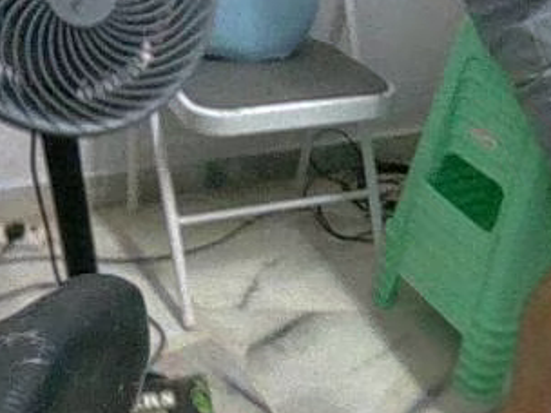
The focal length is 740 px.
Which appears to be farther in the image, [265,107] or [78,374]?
[265,107]

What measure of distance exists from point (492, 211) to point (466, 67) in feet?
0.719

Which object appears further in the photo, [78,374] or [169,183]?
[169,183]

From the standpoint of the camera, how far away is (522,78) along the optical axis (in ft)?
2.995

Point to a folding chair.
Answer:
[265, 95]

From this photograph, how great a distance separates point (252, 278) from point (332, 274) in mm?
153

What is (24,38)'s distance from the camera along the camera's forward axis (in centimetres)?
63.9

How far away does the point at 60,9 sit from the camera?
0.628 m

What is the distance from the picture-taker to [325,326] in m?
1.272

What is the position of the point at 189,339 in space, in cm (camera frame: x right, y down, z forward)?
(-14.2, 22.3, 122.8)

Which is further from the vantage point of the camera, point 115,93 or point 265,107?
point 265,107

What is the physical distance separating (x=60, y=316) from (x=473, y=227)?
1.079 meters

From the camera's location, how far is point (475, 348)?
1.113 meters

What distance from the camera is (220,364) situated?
1181mm

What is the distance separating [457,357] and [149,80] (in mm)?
770

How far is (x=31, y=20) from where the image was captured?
0.634m

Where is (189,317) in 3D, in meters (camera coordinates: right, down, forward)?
(-0.144, 0.190, 1.249)

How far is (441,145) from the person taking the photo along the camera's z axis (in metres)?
1.173
